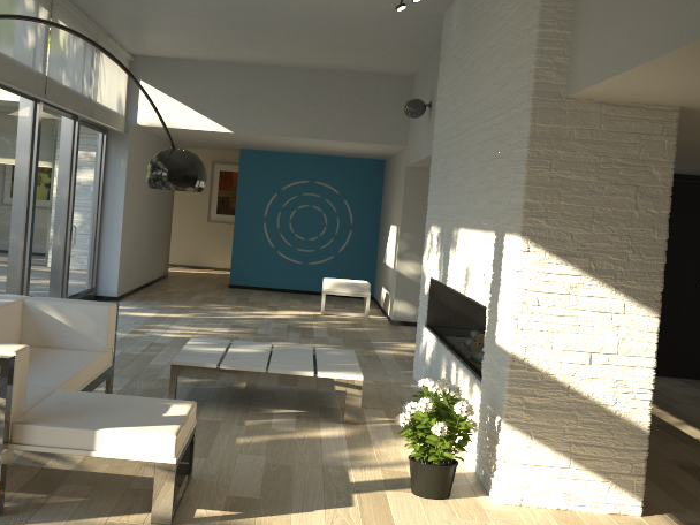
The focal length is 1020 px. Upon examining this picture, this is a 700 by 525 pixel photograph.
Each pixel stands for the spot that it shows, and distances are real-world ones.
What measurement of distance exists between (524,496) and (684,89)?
2022mm

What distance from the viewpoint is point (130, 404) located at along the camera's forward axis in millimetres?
4640

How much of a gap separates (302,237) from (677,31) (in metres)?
12.7

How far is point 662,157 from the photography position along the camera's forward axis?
4.91 meters

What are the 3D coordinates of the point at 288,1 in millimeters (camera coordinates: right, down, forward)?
(-516, -2183, 8481)

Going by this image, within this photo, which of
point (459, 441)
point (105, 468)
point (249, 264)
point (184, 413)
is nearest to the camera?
point (105, 468)

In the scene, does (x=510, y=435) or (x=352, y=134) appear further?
(x=352, y=134)

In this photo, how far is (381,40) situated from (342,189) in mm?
5994

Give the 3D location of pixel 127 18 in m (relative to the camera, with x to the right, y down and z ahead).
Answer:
(-2.18, -2.39, 9.83)

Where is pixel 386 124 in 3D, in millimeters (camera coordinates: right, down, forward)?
(439, -1688, 12543)

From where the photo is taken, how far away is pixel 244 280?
1601cm

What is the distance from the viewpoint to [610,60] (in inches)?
165

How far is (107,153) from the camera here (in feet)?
40.7

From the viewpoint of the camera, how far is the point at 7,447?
4079mm

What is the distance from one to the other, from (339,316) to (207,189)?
737 centimetres

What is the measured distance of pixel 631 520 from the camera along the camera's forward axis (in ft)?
16.1

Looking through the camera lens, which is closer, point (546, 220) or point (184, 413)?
point (184, 413)

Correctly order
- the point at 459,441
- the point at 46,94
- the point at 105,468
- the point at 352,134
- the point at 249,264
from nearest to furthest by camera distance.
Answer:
the point at 105,468 < the point at 459,441 < the point at 46,94 < the point at 352,134 < the point at 249,264

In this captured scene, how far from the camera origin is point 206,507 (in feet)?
14.6

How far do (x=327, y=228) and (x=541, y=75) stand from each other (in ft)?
36.8

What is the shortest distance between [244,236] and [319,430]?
32.6ft

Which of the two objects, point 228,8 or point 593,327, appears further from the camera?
point 228,8

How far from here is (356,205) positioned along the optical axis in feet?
52.6
